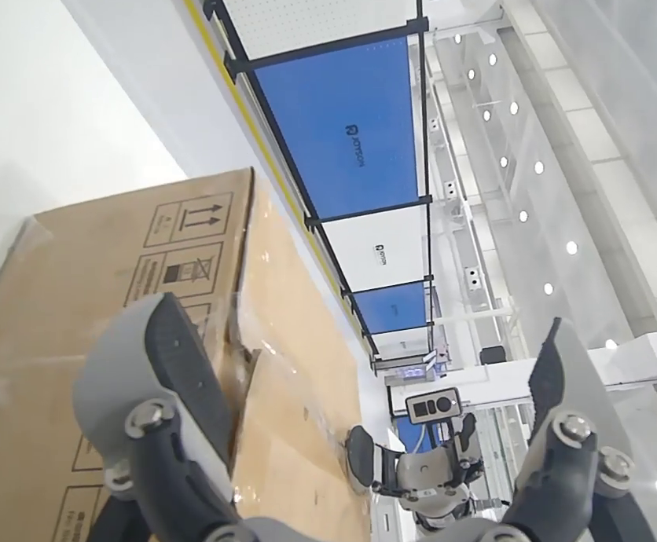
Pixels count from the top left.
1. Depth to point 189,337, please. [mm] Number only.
109
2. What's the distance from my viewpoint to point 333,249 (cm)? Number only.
369.2
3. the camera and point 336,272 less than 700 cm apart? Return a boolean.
true
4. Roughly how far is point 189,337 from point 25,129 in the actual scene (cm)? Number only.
27.0
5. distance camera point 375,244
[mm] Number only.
3630
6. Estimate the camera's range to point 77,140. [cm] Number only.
32.7
